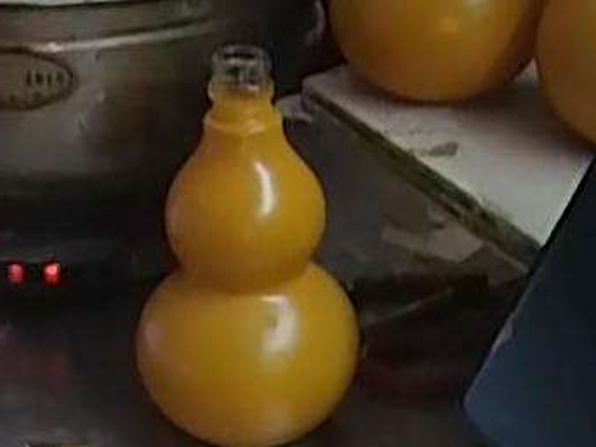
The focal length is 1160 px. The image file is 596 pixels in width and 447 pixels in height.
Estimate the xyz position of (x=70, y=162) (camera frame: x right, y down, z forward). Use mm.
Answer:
(-110, -29, 558)

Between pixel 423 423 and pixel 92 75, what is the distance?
9.35 inches

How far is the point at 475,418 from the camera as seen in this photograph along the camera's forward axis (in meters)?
0.442

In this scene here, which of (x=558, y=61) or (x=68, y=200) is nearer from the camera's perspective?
(x=558, y=61)

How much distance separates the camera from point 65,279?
59.7 cm

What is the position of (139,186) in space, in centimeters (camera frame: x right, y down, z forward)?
(-8.2, -1.9, 59.5)

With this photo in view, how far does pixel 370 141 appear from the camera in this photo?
535 mm

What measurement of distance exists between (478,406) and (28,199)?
0.881 feet

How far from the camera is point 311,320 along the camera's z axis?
1.700 feet

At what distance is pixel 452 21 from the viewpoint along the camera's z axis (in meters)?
0.555

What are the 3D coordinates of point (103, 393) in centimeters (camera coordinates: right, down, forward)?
(-9.7, 8.5, 56.9)

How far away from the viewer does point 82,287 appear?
1.975 feet

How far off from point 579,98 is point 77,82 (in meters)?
0.226

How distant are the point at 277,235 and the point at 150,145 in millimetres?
109

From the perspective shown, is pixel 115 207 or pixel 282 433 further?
pixel 115 207

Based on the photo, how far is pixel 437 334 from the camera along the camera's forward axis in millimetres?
628

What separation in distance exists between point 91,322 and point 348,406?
150 millimetres

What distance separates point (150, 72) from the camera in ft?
1.793

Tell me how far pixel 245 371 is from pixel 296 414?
3.7 cm

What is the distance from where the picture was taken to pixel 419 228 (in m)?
0.736
